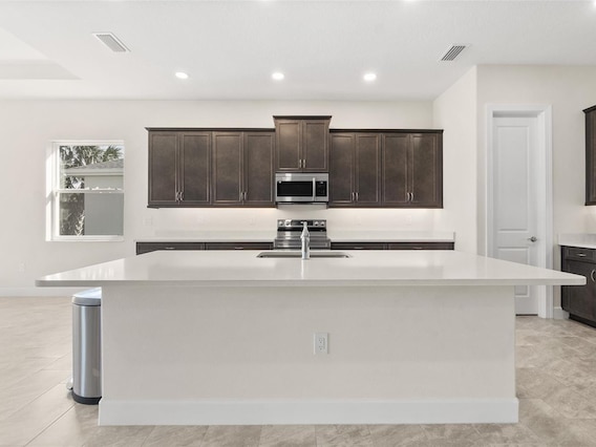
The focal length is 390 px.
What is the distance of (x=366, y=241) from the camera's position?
16.0ft

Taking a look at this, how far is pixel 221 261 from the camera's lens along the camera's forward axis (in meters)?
2.45

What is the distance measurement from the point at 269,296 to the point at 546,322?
3551 mm

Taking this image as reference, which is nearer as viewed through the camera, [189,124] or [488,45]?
[488,45]

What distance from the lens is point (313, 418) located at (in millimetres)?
2102

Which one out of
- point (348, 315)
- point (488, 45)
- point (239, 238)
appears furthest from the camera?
point (239, 238)

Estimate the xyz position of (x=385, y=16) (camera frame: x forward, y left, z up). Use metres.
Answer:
(3.21, -0.73, 1.73)

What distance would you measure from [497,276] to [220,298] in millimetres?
1424

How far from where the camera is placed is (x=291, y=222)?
5514mm

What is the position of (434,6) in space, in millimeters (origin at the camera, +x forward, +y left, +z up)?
(3040, -1087, 1718)

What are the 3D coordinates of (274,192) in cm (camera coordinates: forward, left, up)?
(526, 32, 42)

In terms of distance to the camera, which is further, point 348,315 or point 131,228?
point 131,228

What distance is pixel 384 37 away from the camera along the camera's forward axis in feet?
11.7

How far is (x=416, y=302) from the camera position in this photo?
6.89 feet

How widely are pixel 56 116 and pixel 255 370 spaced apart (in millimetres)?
5442

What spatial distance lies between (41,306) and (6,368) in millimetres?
2328

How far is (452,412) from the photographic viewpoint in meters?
2.09

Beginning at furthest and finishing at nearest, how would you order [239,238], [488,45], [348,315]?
[239,238]
[488,45]
[348,315]

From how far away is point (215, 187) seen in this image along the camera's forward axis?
527 centimetres

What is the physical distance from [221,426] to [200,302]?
67 centimetres

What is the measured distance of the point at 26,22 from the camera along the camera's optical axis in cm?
342

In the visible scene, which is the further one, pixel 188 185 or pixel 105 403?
pixel 188 185

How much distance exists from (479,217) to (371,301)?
2703mm
